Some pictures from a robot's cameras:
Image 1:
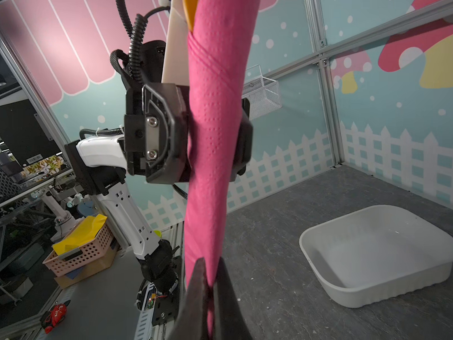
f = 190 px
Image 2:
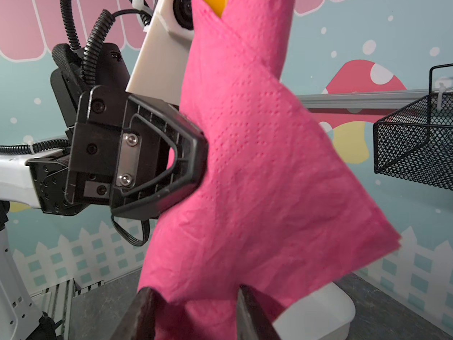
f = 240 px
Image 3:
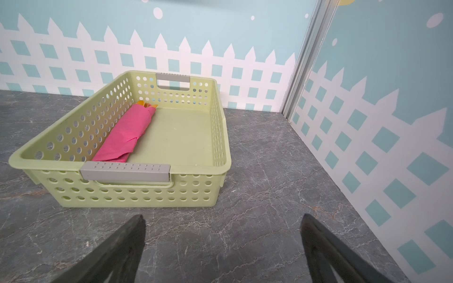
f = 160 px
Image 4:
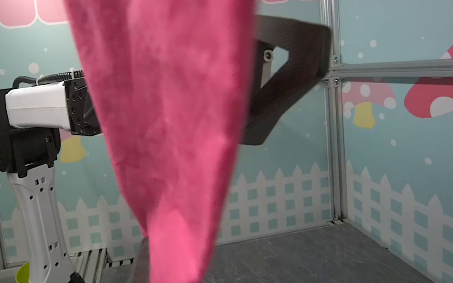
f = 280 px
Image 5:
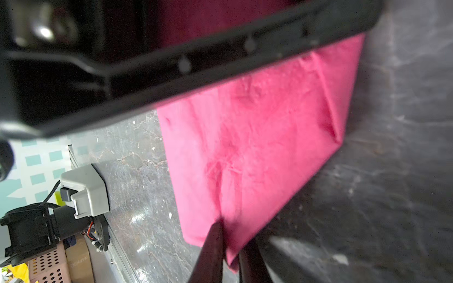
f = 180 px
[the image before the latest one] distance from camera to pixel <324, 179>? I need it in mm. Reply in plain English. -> 989 mm or so.
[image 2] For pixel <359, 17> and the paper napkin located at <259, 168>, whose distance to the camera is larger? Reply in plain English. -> pixel <359, 17>
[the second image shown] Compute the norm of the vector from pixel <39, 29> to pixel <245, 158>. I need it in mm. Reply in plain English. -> It comes to 767 mm.
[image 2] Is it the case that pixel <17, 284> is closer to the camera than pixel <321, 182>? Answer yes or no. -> No.
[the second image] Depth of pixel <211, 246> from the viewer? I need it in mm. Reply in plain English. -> Looks like 82 mm.
